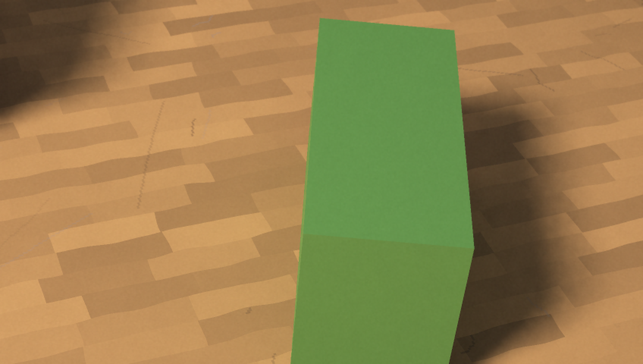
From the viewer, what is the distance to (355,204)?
298 mm

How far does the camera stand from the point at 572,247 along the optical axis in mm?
373

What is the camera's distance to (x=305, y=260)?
29.4cm

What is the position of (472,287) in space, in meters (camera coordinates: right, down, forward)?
(0.046, 0.032, 0.355)

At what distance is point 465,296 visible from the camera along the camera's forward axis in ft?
1.155

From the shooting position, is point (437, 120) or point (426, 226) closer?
point (426, 226)

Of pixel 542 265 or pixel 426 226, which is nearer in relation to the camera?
pixel 426 226

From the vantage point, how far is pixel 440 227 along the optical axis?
0.965 feet

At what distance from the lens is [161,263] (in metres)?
0.353

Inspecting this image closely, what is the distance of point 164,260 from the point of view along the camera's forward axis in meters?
0.354

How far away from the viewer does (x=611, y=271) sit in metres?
0.366

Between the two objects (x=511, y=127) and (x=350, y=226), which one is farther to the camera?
(x=511, y=127)

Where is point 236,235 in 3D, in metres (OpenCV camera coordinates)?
(-0.026, 0.017, 0.365)

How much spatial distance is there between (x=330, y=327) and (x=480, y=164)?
0.382 ft

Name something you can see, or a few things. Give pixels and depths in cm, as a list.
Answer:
- block (383,199): 30.0 cm

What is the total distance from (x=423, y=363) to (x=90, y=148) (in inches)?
5.61

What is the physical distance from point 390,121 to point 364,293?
0.174ft

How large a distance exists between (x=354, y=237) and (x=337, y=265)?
0.010 metres
